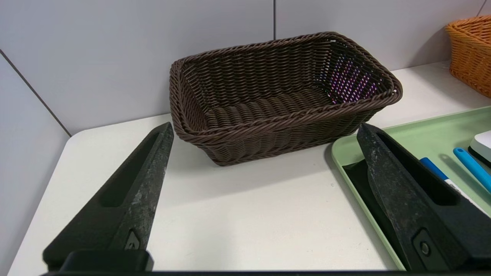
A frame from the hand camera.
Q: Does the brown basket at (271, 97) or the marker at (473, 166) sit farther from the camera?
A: the brown basket
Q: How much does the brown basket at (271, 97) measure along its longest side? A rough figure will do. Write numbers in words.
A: twenty-nine centimetres
